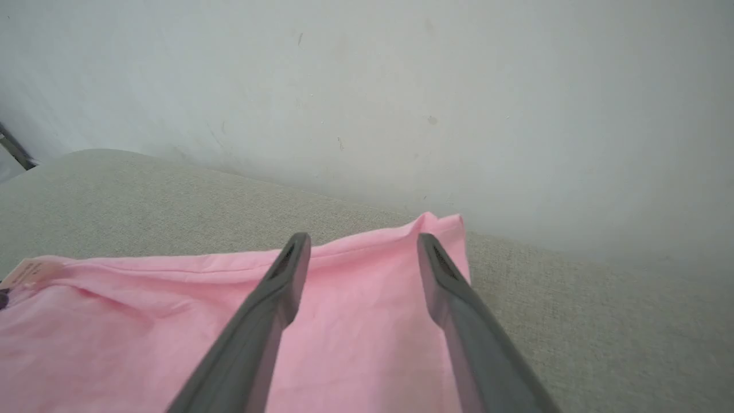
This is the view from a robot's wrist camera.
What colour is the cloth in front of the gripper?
The cloth is pink.
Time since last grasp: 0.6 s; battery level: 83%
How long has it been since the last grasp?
It has been 0.6 s since the last grasp.
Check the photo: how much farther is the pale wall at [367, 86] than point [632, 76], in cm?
9.5 centimeters
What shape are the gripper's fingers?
They are long and narrow, with bent, rounded tips.
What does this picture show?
Two dark grey gripper fingers are in front of a piece of pink cloth on a greyish surface, with a pale wall behind.
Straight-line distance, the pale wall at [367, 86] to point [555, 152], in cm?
19.8 centimeters
